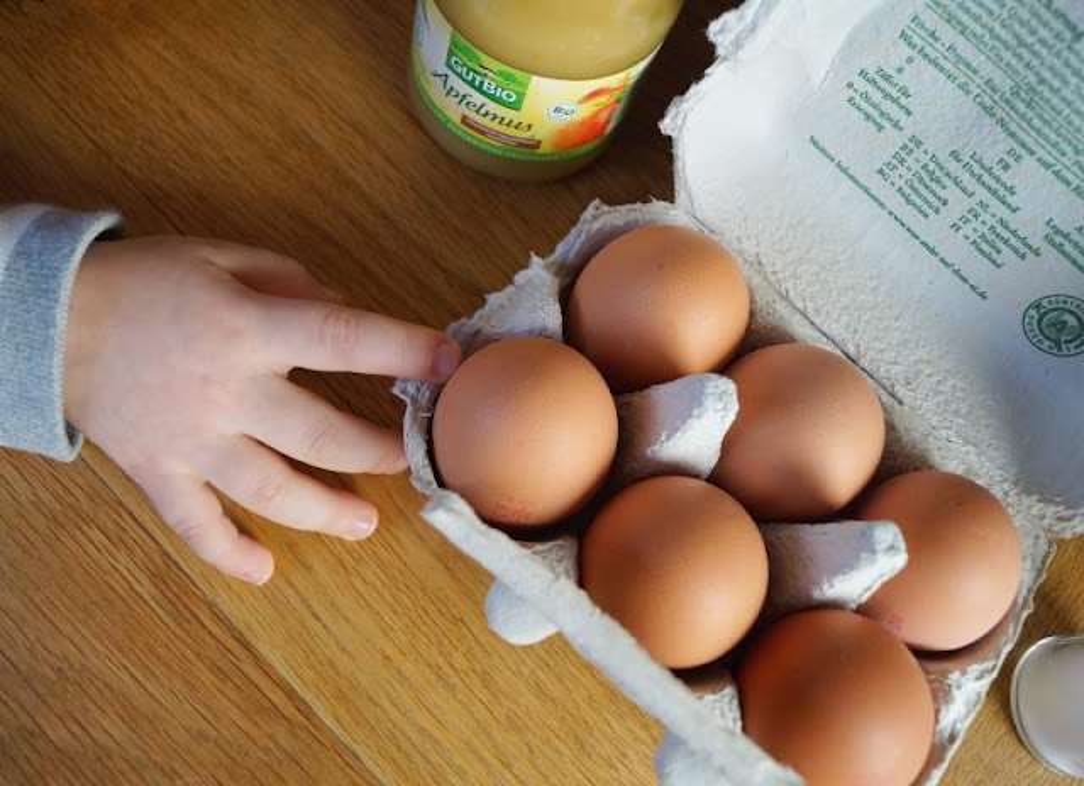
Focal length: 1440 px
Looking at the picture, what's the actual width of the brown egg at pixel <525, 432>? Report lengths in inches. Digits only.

1.8

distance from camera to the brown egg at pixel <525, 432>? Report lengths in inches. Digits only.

13.2

